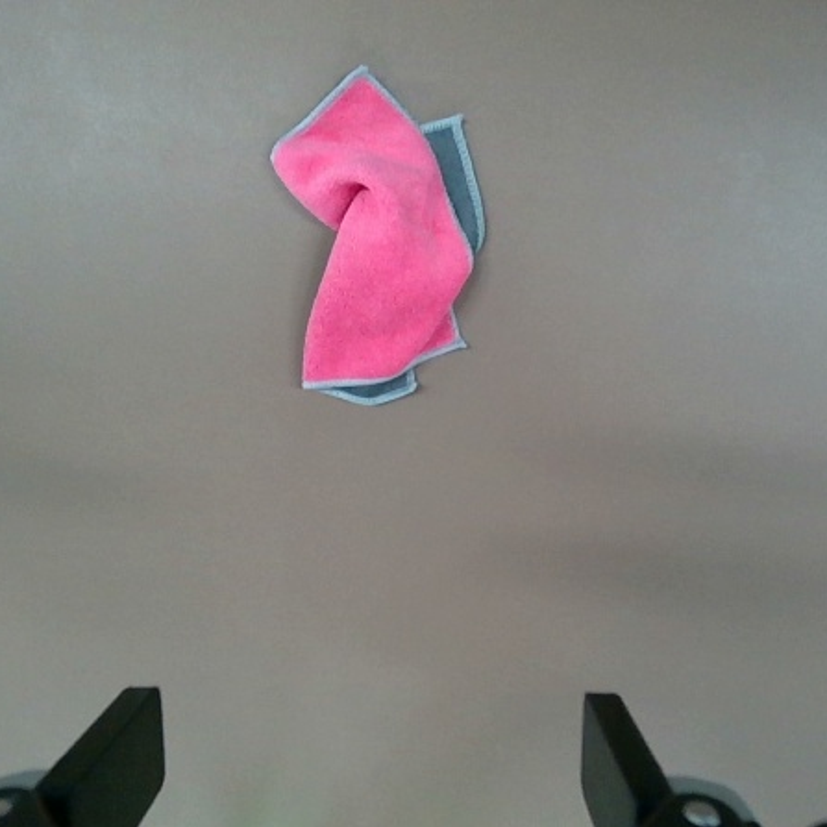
From fingertips to the towel at column 387, row 180, what's the distance in inches?
=> approximately 15.7 in
